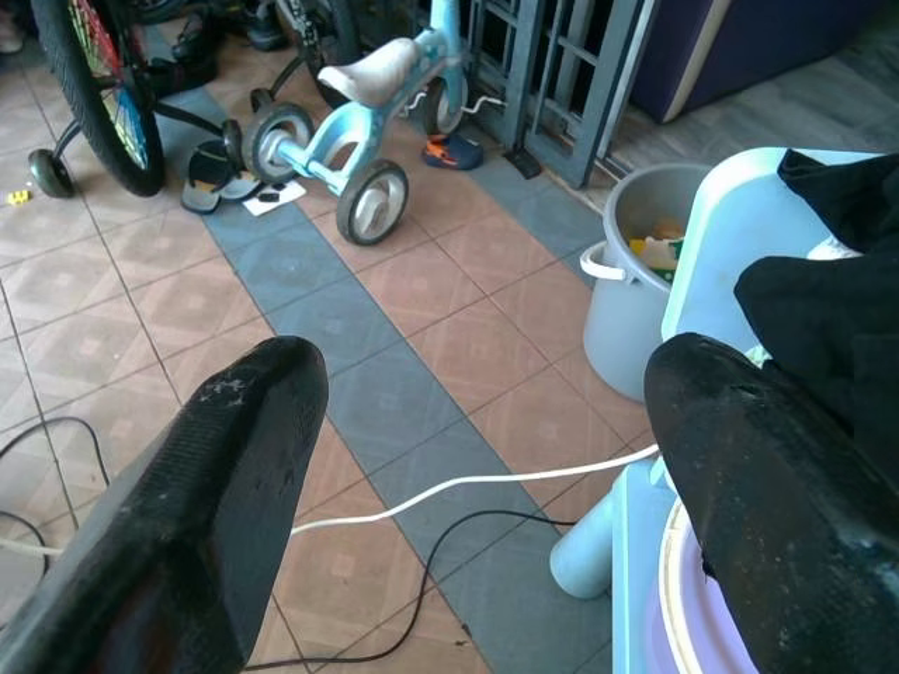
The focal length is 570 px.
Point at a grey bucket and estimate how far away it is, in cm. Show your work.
Pixel: (622, 333)
Edge pixels: (600, 373), (659, 165)
Size in pixels = √((659 - 600)² + (373 - 165)²) = 216 px
Real size ≈ 35.3 cm
Distance = focal length · real size / size in pixels = 570 · 35.3 / 216 = 93.2 cm
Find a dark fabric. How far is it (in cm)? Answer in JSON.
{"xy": [794, 518], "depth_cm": 6.3}
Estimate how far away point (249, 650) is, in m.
0.072
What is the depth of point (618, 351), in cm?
92.5
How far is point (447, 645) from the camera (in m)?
0.768
